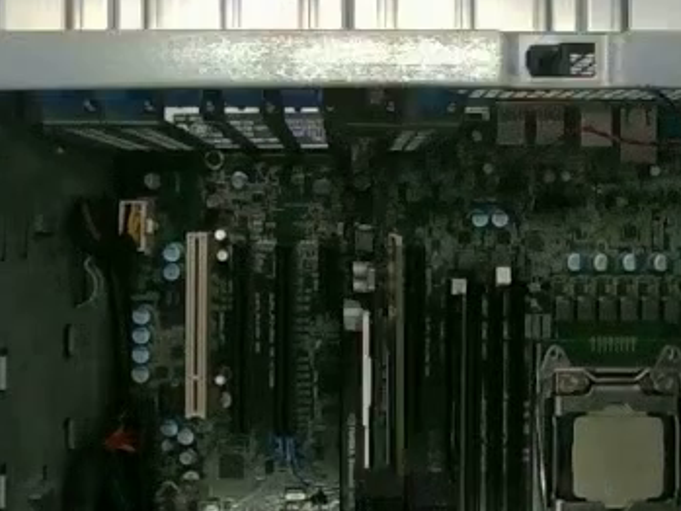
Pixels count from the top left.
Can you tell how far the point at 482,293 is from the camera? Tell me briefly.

It's about 0.368 m away.

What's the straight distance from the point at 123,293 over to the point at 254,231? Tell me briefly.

Close to 0.068 m.

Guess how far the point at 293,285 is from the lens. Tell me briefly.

It's roughly 0.371 m from the lens.

